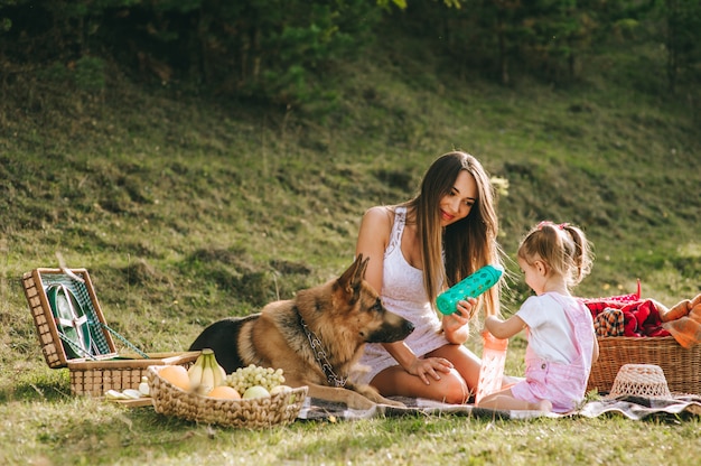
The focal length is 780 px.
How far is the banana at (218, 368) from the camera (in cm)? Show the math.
Endpoints: (214, 354), (219, 386)
Actual span ~ 18.5 cm
Apparent span = sqrt((219 - 214)**2 + (386 - 354)**2) = 32 px
Depth = focal length * actual span / apparent span = 780 * 18.5 / 32 = 450.9 cm
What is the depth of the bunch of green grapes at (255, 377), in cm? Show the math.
Endpoints: (226, 382), (283, 376)
Actual span ~ 33.3 cm
Apparent span = sqrt((283 - 226)**2 + (382 - 376)**2) = 57 px
Depth = focal length * actual span / apparent span = 780 * 33.3 / 57 = 455.7 cm
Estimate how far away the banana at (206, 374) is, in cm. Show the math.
Endpoints: (206, 350), (206, 393)
Actual span ~ 24.6 cm
Apparent span = 393 - 350 = 43 px
Depth = focal length * actual span / apparent span = 780 * 24.6 / 43 = 446.2 cm
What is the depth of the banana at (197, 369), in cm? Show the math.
Endpoints: (201, 353), (195, 389)
Actual span ~ 20.7 cm
Apparent span = sqrt((201 - 195)**2 + (389 - 353)**2) = 36 px
Depth = focal length * actual span / apparent span = 780 * 20.7 / 36 = 448.5 cm
